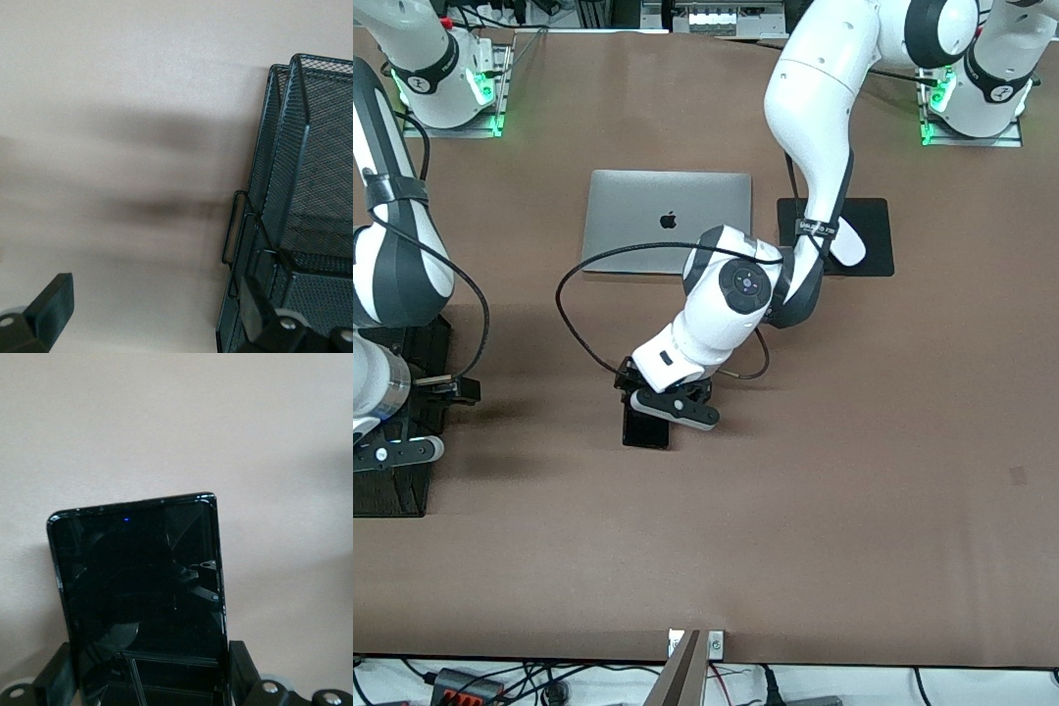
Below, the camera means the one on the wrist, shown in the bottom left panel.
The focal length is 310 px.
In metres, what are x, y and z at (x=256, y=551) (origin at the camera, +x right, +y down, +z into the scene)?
(0.059, 0.016, 0.229)

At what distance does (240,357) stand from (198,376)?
0.047 meters

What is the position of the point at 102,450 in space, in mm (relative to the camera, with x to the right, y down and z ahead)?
(-47, -50, 196)

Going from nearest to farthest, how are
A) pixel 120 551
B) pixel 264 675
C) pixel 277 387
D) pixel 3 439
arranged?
pixel 120 551, pixel 3 439, pixel 264 675, pixel 277 387

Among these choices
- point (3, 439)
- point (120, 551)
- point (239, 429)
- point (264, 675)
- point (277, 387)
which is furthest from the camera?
point (277, 387)

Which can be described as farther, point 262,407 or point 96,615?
point 262,407

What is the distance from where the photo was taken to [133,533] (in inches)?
4.99

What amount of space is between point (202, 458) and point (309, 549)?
0.371 ft

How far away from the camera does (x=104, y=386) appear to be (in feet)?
0.666

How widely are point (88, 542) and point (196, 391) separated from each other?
6.23 inches

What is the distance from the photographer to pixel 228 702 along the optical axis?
5.45 inches

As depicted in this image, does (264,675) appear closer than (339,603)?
Yes

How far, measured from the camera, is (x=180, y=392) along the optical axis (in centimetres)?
22.6

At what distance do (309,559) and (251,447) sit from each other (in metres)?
0.099

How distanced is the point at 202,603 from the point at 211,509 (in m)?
0.040

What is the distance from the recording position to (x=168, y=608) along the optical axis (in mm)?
132

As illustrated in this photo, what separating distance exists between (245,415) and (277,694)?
0.204 metres

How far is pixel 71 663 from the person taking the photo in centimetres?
14.4

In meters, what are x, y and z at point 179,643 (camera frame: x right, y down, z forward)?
(0.001, 0.049, 0.134)

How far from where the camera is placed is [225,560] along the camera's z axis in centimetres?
21.8

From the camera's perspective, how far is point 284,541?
0.240m

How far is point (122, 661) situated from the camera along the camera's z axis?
135mm
